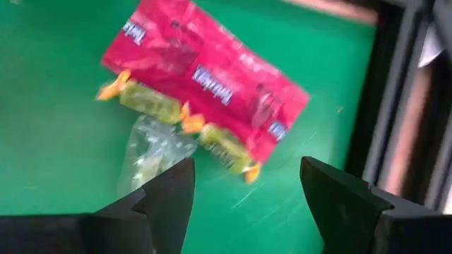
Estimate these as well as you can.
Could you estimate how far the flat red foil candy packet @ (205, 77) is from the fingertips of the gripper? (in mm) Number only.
56

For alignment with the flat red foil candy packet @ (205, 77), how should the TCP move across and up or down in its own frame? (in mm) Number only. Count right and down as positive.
[-25, -37]

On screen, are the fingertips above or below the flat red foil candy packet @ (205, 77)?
below

